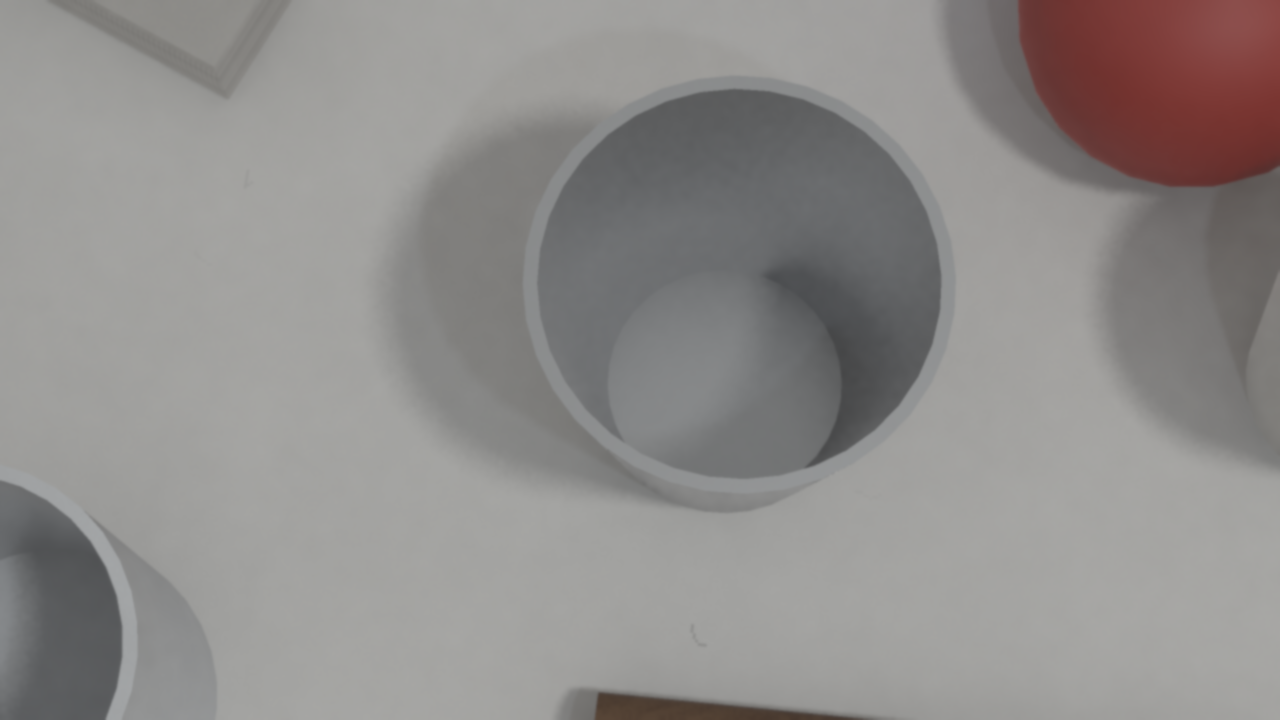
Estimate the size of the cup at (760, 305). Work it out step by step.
True span ≈ 9.0 cm
Edges: (589, 133), (889, 434)
Span in pixels = sqrt((889 - 589)^2 + (434 - 133)^2) = 425 px
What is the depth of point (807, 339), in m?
0.62
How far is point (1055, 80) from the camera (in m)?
0.59
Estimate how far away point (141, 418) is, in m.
0.62
